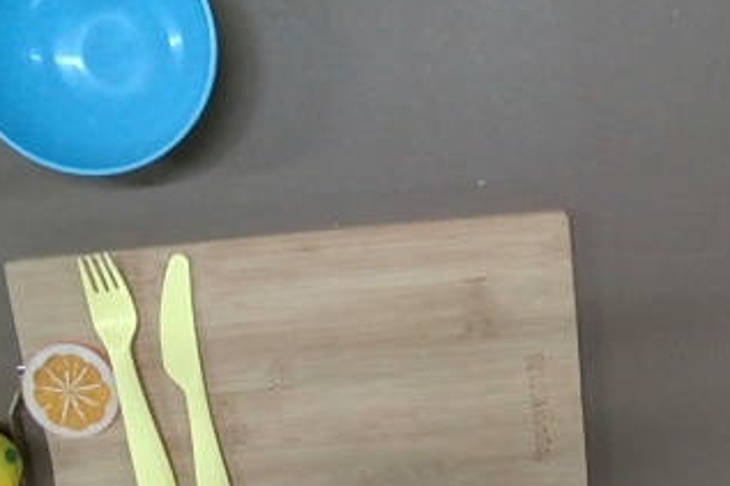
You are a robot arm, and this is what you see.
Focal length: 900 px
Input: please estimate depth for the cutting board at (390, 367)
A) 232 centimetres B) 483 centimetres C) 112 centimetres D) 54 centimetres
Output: D) 54 centimetres
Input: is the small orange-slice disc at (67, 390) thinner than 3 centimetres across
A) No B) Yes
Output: A) No
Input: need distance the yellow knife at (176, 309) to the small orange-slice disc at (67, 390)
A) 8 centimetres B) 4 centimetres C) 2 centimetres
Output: A) 8 centimetres
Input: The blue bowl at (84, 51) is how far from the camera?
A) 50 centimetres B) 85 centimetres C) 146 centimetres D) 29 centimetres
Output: A) 50 centimetres
